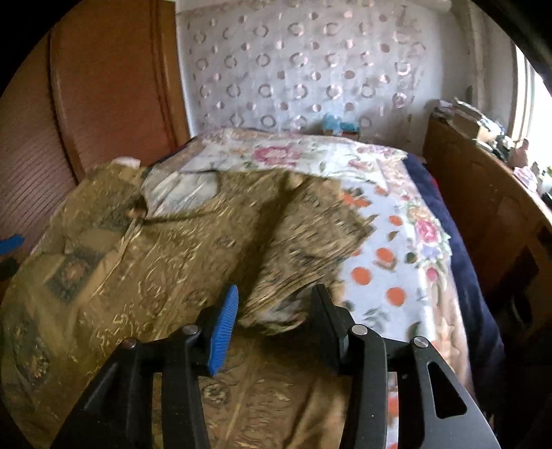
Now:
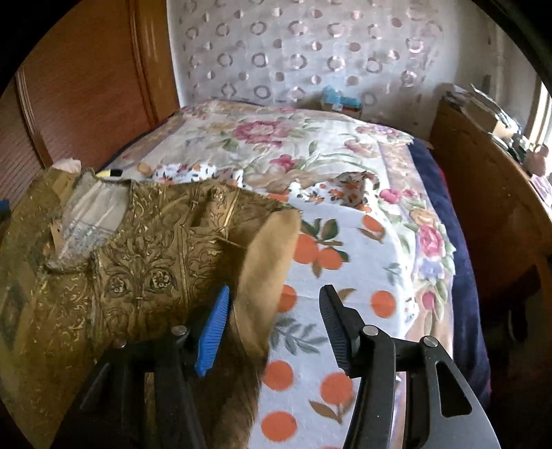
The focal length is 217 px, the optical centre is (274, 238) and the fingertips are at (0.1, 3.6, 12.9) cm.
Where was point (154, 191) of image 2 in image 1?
[241, 174]
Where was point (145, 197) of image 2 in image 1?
[234, 177]
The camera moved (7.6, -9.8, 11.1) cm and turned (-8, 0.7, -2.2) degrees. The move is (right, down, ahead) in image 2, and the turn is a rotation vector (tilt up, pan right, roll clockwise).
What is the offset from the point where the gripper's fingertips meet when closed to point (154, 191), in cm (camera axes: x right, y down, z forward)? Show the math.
In image 1: (241, 174)
Lens distortion: too large to triangulate
Depth ~ 22.5 cm
Right of the camera ~ -14.2 cm
Down from the camera ~ -5.6 cm
From the fingertips = (right, down, depth) - fingertips = (-14.2, -5.6, 22.5) - (0.1, 3.6, 12.9) = (-14.3, -9.2, 9.6) cm
Is that point where the fingertips would close? no
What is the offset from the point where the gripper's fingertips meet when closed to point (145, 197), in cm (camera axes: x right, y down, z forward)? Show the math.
In image 1: (234, 177)
Lens distortion: too large to triangulate
Depth ~ 21.9 cm
Right of the camera ~ -15.1 cm
Down from the camera ~ -4.9 cm
From the fingertips = (right, down, depth) - fingertips = (-15.1, -4.9, 21.9) - (0.1, 3.6, 12.9) = (-15.2, -8.5, 9.0) cm
Is that point where the fingertips would close? no
